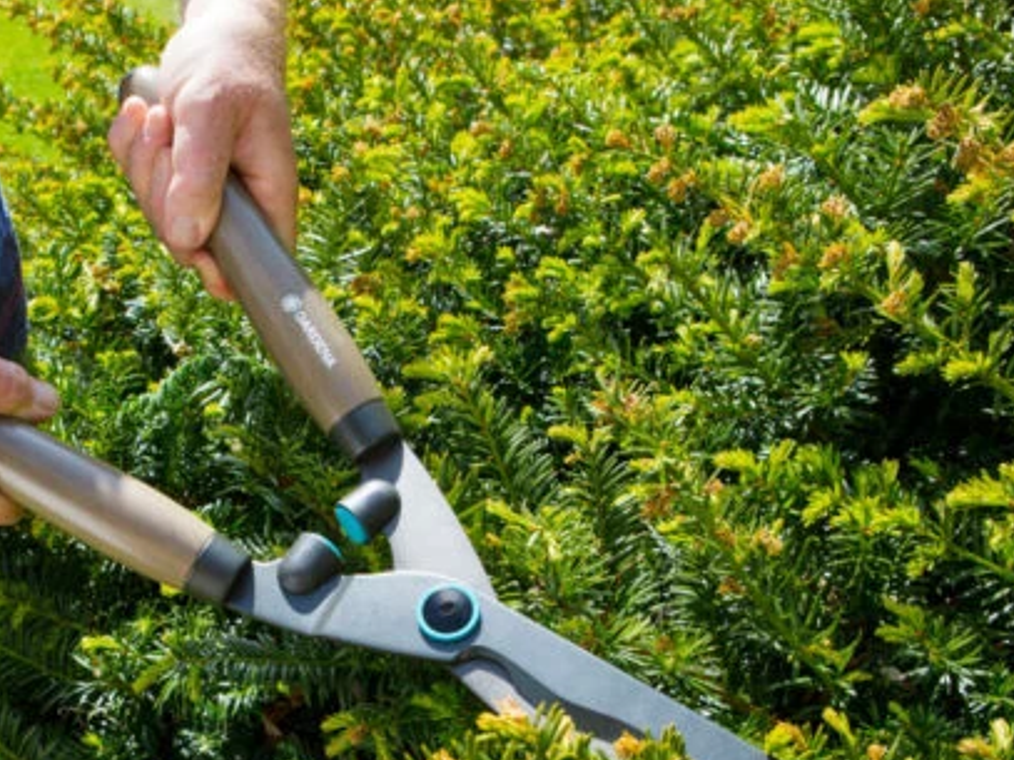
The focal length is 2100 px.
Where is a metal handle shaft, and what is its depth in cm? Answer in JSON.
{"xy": [292, 317], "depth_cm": 100.9}
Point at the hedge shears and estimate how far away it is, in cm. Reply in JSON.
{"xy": [454, 611], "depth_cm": 91.5}
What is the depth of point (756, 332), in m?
0.99
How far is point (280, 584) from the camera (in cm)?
95.0
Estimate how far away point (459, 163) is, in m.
1.16
